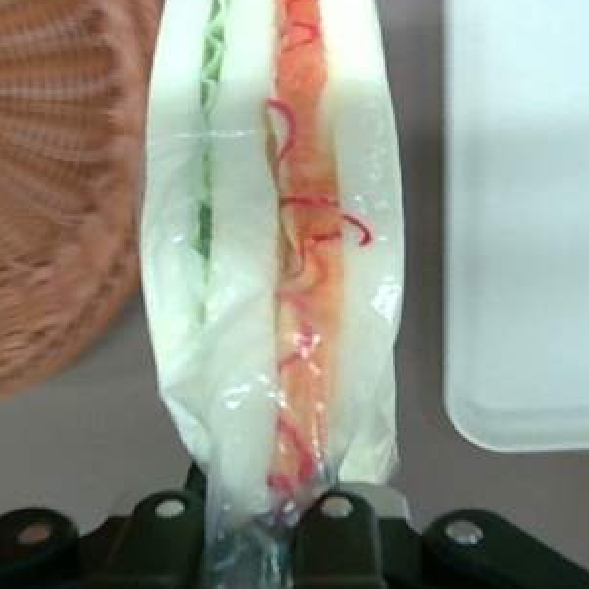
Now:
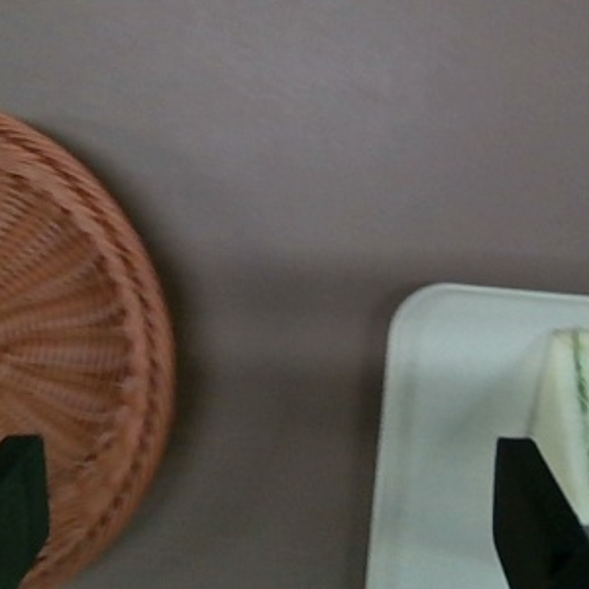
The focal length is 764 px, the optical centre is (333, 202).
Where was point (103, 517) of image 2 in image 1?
[114, 266]
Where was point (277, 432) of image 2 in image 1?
hidden
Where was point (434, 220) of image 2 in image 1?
out of view
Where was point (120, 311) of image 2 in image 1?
[95, 13]
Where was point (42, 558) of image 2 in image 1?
[47, 328]
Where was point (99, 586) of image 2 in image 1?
[129, 360]
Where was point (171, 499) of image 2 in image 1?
hidden
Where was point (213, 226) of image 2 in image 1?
out of view
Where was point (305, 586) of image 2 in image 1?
hidden
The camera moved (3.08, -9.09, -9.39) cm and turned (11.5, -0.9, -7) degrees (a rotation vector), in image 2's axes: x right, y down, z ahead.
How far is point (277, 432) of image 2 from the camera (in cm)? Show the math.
Same point in image 1: hidden, so can't triangulate
Depth by eye ≈ 46.1 cm
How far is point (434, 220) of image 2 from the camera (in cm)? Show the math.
Same point in image 1: out of view, so can't triangulate
Depth by eye ≈ 45.1 cm
